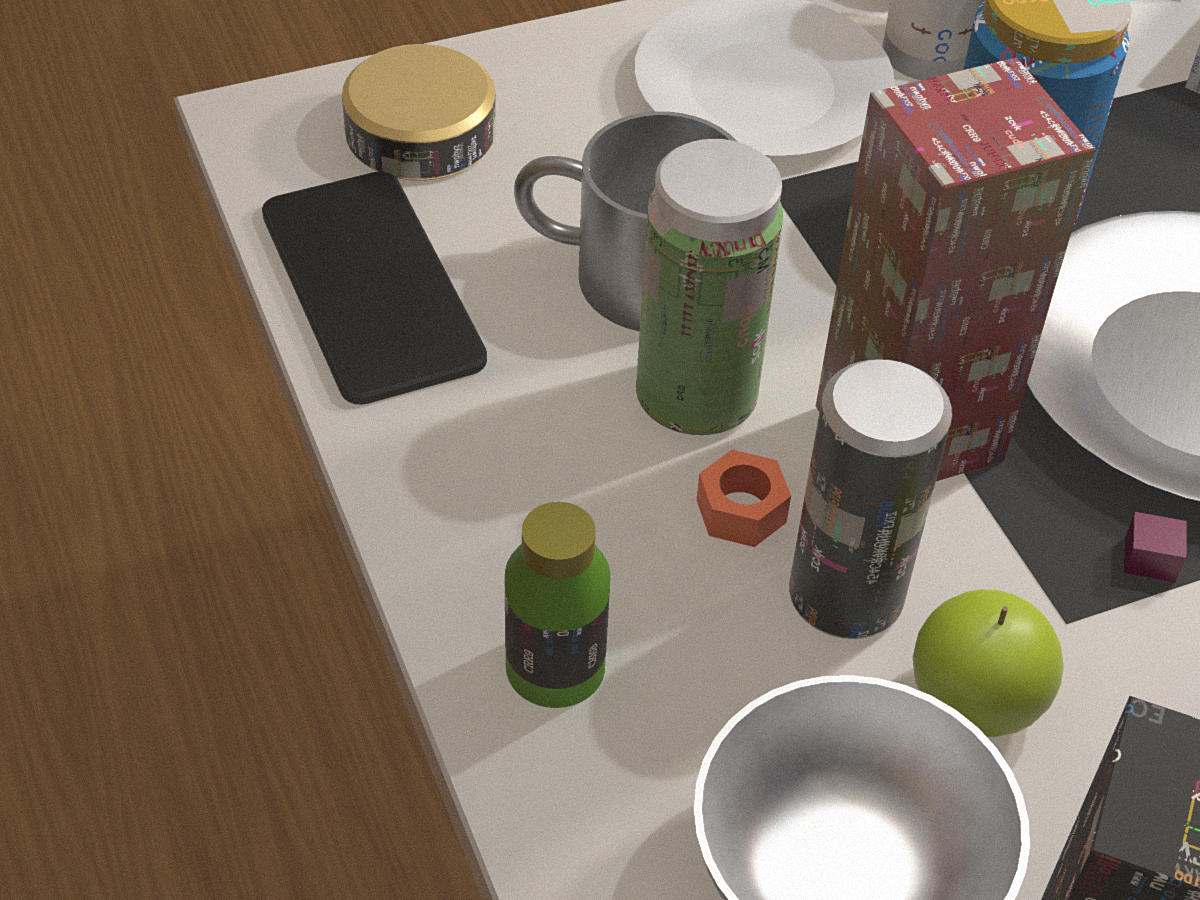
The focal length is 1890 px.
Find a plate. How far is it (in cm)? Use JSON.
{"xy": [765, 71], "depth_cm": 111.7}
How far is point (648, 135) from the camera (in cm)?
98.1
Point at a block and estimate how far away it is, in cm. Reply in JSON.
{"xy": [1155, 547], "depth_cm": 87.0}
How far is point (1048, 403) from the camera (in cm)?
92.6
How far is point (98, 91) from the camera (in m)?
2.210
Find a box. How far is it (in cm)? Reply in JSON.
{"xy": [959, 243], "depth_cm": 78.9}
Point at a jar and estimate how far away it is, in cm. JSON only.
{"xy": [707, 285], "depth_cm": 84.9}
